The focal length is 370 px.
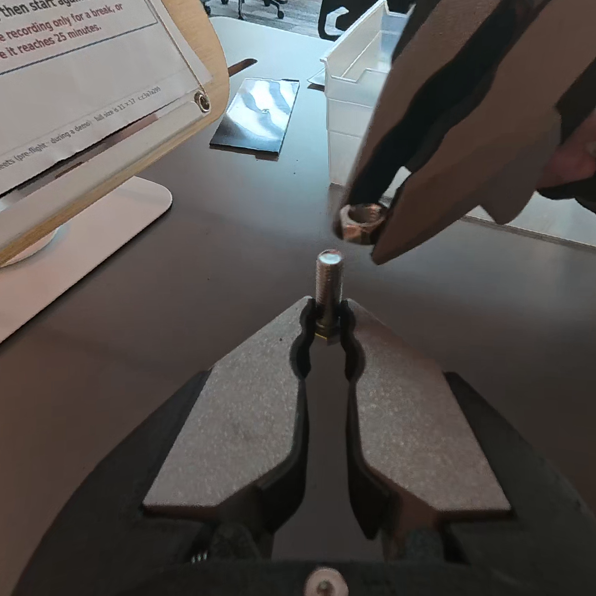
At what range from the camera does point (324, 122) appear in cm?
46.2

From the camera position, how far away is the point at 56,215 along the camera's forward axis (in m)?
0.188

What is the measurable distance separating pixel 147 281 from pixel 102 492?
0.746 feet

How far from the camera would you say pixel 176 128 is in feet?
0.794

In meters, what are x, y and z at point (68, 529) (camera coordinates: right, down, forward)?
(-0.038, 0.039, 0.061)

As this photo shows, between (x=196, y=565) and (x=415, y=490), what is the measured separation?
0.124 feet

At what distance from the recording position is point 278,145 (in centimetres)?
41.7

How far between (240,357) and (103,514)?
4.7 cm

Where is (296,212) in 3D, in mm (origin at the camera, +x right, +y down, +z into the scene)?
(2, -73, 338)

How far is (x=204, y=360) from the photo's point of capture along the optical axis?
0.232m

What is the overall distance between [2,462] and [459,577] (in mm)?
227

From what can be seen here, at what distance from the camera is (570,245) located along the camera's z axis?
314 millimetres

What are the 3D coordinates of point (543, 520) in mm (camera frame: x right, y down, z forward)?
(42, 38, 55)

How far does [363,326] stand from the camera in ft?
0.368

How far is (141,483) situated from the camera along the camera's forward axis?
0.068 meters

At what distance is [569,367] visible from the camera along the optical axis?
226mm
